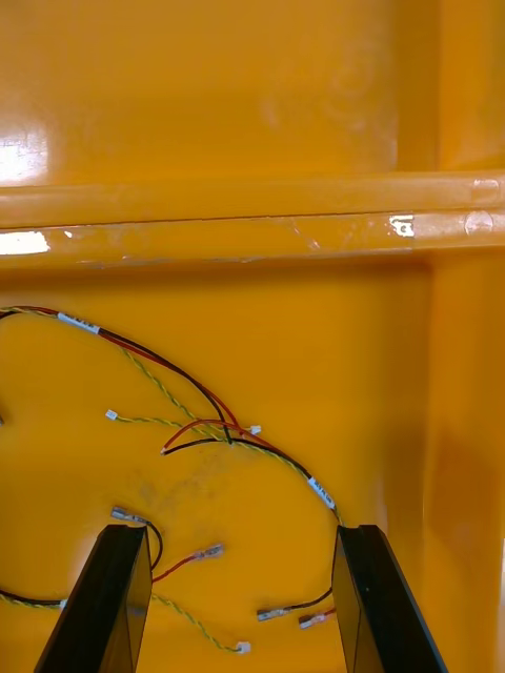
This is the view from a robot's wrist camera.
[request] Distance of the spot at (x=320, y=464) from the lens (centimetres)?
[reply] 24.7 cm.
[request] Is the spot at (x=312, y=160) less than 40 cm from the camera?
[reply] Yes.
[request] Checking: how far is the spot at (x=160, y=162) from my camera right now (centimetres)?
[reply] 21.7 cm.
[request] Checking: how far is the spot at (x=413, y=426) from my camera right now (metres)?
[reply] 0.247 m.
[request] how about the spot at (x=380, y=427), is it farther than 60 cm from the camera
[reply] No.
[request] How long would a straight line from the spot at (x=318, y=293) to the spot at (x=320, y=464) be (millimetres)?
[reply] 101 mm.
